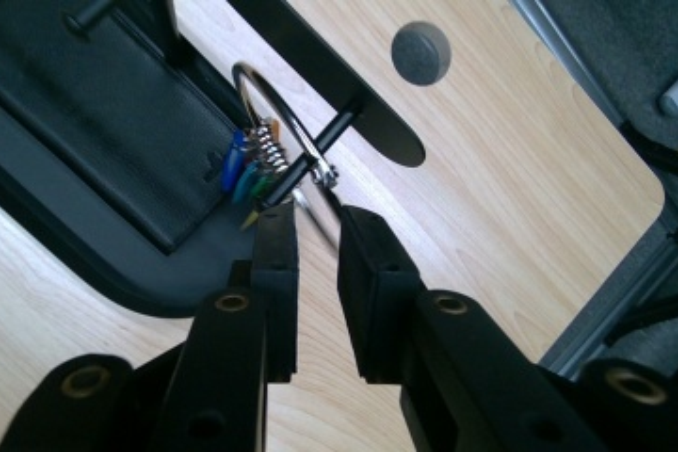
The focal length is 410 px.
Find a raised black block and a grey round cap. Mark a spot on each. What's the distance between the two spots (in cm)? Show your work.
Raised black block: pixel (76, 96), depth ≈ 27.7 cm
Grey round cap: pixel (420, 49), depth ≈ 31.6 cm
Difference in the image plane ≈ 25.2 cm
Depth difference = 31.6 − 27.7 = 3.9 cm
Straight-line distance = √(difference in the image plane² + depth difference²) = √(25.2² + 3.9²) = 25.5 cm
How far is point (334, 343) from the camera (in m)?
0.315
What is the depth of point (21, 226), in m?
0.275
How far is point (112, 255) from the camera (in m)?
0.284
